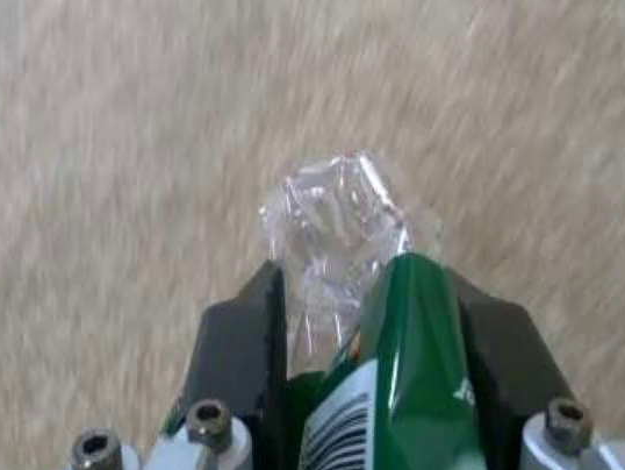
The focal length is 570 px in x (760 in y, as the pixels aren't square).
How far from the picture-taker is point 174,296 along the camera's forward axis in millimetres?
220

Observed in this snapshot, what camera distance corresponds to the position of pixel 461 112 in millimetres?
217

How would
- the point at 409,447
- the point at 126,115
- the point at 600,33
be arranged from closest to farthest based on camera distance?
the point at 409,447 < the point at 600,33 < the point at 126,115

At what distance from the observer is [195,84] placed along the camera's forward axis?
10.13 inches

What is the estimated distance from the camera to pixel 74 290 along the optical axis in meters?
0.23

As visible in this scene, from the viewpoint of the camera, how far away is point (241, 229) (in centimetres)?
22.3

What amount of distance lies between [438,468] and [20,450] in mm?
185

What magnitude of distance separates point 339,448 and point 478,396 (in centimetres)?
2.7

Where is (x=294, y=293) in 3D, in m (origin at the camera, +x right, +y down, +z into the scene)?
(-0.004, 0.011, 0.140)

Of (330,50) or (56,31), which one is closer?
(330,50)

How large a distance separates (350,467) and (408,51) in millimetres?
165

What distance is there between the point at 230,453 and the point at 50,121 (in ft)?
0.75

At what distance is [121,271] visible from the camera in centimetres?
23.1

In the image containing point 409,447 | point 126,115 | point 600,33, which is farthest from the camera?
point 126,115

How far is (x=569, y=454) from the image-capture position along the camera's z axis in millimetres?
84

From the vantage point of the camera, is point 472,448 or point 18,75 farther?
point 18,75

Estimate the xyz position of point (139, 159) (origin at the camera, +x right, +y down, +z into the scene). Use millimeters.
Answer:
(-76, -24, 250)

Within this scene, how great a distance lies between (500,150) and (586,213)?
3.4 centimetres

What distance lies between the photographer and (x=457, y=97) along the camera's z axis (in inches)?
8.65

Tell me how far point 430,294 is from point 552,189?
0.11 metres

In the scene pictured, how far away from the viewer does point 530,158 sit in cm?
20.3

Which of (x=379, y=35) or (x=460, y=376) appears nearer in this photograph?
(x=460, y=376)

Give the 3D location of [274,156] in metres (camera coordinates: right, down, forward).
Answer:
(-0.015, -0.023, 0.231)
